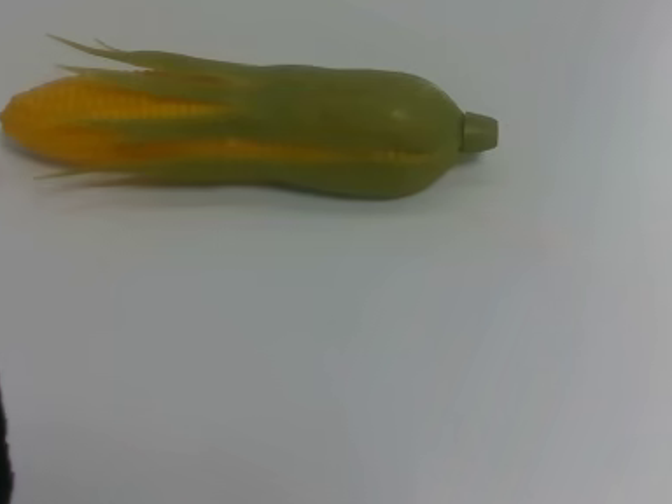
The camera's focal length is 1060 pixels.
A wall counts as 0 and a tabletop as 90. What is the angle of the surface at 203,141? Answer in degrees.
27

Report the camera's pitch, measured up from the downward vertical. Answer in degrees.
31

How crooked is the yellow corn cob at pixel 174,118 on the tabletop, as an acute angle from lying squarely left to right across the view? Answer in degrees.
8

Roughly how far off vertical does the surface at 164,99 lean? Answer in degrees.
78

